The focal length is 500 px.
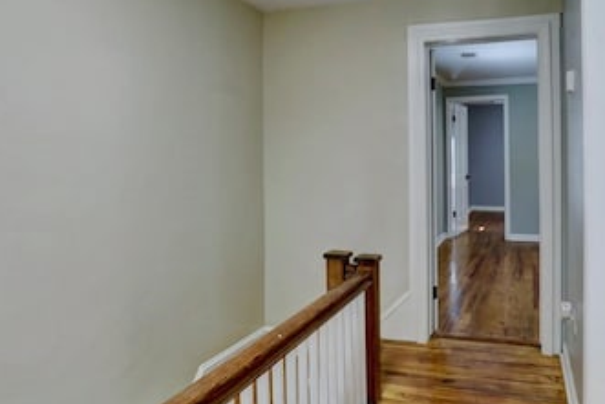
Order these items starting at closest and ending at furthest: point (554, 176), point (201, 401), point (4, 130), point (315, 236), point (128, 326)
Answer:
1. point (201, 401)
2. point (4, 130)
3. point (128, 326)
4. point (554, 176)
5. point (315, 236)

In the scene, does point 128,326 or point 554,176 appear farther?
point 554,176

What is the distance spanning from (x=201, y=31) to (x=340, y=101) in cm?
107

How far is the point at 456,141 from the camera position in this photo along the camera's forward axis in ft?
26.4

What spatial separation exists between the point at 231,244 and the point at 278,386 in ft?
5.60

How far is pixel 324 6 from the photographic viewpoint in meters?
3.49

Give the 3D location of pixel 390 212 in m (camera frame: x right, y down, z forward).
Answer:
(0.62, 0.07, 3.46)

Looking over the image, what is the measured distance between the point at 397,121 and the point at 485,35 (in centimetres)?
80

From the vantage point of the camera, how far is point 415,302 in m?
3.43

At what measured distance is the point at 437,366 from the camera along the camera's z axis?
3078mm

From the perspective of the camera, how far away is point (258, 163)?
375 centimetres

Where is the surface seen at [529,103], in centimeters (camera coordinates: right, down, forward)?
(340, -148, 710)

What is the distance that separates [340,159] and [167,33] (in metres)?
1.46

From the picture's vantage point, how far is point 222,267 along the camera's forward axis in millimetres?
3348

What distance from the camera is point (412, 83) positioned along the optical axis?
10.8 feet

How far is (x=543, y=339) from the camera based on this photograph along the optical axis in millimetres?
3162

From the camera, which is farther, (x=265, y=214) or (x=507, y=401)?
(x=265, y=214)

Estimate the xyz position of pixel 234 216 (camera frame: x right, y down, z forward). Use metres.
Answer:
(-0.44, 0.08, 3.47)

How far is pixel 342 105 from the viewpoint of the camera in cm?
353

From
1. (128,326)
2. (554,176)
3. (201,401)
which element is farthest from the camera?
(554,176)

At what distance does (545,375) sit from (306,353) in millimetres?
1678

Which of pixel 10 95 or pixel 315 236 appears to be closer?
pixel 10 95

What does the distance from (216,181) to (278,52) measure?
3.72 feet
